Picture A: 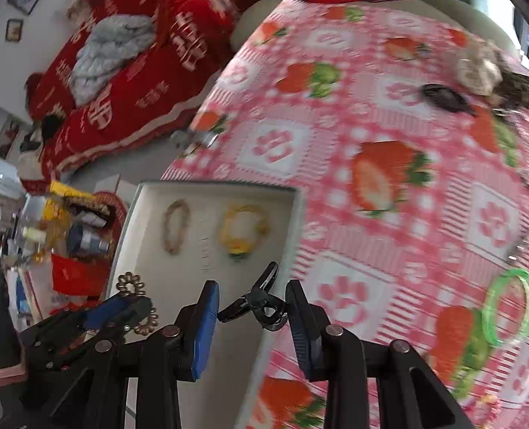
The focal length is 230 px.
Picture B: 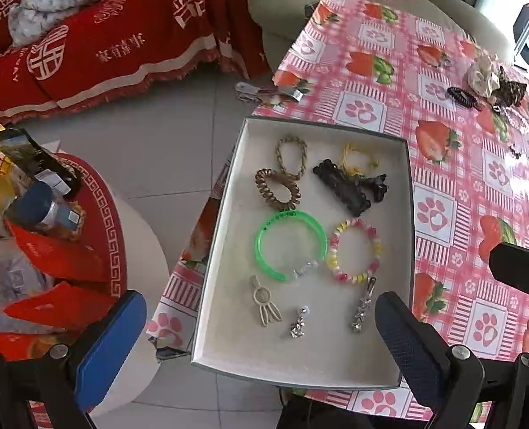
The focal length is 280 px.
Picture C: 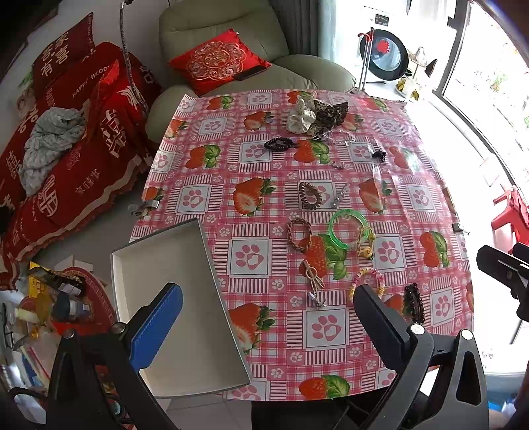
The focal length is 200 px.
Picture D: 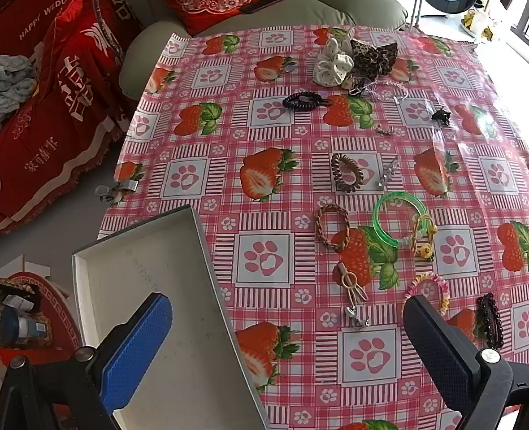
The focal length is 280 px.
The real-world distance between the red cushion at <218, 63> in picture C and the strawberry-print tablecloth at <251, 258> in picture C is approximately 1001mm.
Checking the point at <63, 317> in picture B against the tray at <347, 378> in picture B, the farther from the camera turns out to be the point at <63, 317> in picture B.
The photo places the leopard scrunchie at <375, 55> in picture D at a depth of 423mm.
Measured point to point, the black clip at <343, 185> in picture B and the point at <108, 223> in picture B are 497mm apart.
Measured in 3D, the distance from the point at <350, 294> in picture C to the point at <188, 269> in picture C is 283mm.
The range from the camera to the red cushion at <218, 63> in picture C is 770mm.
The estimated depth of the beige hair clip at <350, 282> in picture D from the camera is 310mm.
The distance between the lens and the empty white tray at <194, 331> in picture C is 295mm.
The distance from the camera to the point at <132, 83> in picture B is 989mm.
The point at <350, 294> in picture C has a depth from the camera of 306mm.
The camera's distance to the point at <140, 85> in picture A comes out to 853mm.
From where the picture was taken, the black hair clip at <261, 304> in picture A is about 113mm away.
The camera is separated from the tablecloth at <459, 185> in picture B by 320mm.
